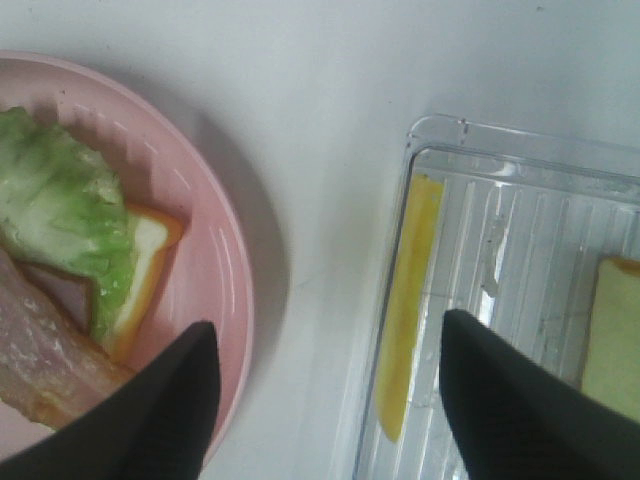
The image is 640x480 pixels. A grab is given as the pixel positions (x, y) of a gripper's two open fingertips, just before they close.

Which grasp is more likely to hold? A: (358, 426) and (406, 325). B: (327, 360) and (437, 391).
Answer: B

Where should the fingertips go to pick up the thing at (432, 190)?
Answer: [[355, 281], [437, 293]]

